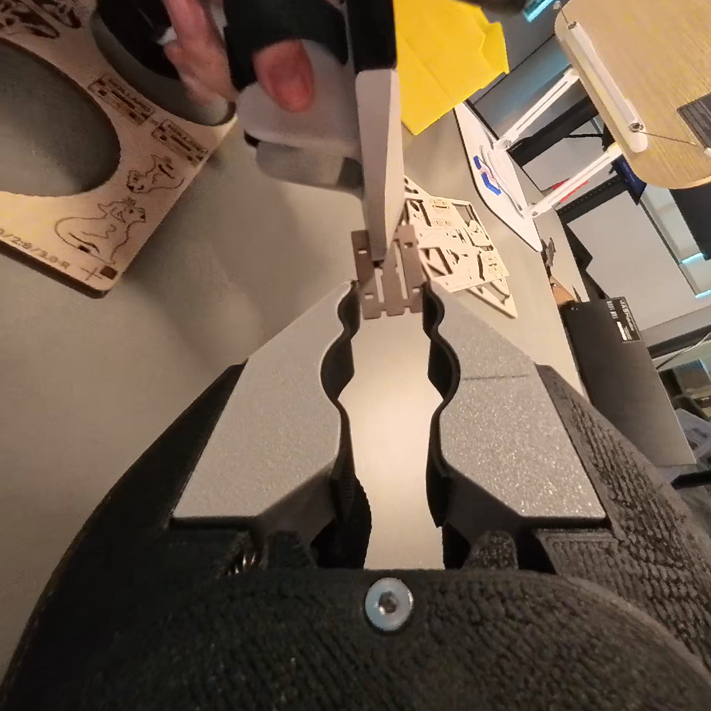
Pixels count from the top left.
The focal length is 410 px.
Input: The cut-out wooden sheet at [12, 131] — depth? Use a full sentence.
Output: The distance between the camera and the cut-out wooden sheet at [12, 131] comes out to 14 cm.
Input: Looking at this photo, what's the depth of pixel [17, 600]? Tell me briefly.
Output: The distance from the camera to pixel [17, 600] is 11 cm.
Input: distance pixel [263, 552] and the cut-out wooden sheet at [12, 131]
Use a full sentence.
Output: The estimated distance from the cut-out wooden sheet at [12, 131] to pixel [263, 552] is 16 cm.
Input: Tell me the distance from the viewpoint to pixel [28, 321]. Use a full sentence.
Output: From where the picture was taken, pixel [28, 321] is about 13 cm away.
Input: Based on this photo, what's the distance between pixel [263, 229] and pixel [654, 269]? Use a full sentence.
Output: The direct distance between pixel [263, 229] and pixel [654, 269] works out to 478 cm.
Input: For this image, determine the depth of pixel [263, 229]. Tell me briefly.
Output: Looking through the camera, pixel [263, 229] is about 20 cm away.
Input: What depth would a depth sensor at the camera report for pixel [692, 294]? Use a full sentence.
Output: Seen from the camera, pixel [692, 294] lies at a depth of 408 cm.
Input: is pixel [263, 552] nearer to camera compared to pixel [28, 316]
(Y/N)
Output: Y.
